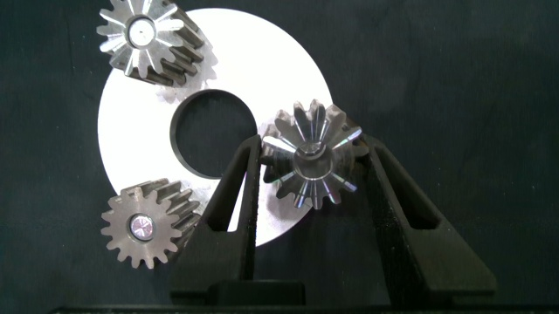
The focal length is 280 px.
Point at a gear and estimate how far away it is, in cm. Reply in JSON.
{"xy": [152, 44], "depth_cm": 13.0}
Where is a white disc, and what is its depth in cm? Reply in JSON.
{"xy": [257, 65], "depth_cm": 15.8}
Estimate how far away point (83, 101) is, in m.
0.17
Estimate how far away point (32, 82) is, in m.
0.17
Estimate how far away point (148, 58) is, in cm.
13.0
